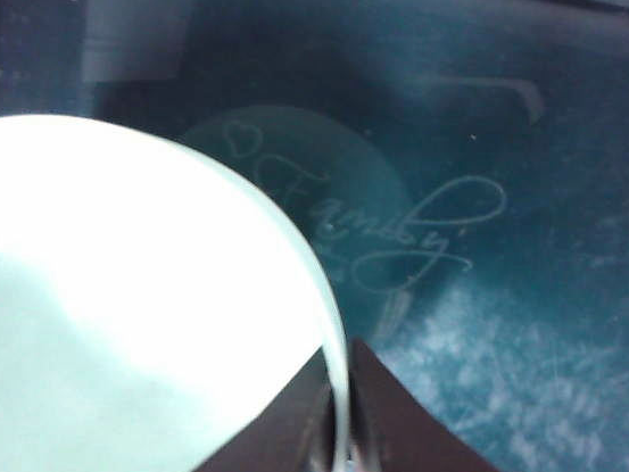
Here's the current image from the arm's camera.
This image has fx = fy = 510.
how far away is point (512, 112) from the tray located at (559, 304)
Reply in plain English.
The tray located at (559, 304) and point (512, 112) are 53 mm apart.
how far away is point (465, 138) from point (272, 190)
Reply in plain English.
Point (272, 190) and point (465, 138) are 57 mm apart.
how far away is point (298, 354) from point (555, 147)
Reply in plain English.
Point (555, 147) and point (298, 354) are 86 mm apart.
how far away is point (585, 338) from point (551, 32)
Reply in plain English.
Point (551, 32) and point (585, 338) are 81 mm apart.
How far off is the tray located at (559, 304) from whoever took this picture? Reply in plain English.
In camera coordinates, the tray located at (559, 304) has a depth of 137 mm.
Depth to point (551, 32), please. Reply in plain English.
Seen from the camera, point (551, 32) lies at a depth of 123 mm.
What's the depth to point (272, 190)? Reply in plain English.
The range from the camera to point (272, 190) is 153 mm.
